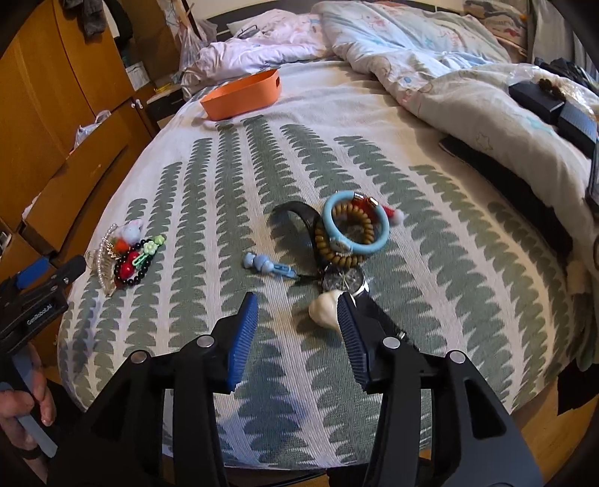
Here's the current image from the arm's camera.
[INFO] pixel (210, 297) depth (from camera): 21.2cm
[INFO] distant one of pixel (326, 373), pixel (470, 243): pixel (470, 243)
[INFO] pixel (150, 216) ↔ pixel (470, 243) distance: 42.7cm
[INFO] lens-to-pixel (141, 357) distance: 6.2cm
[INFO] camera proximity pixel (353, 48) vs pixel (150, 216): pixel (150, 216)
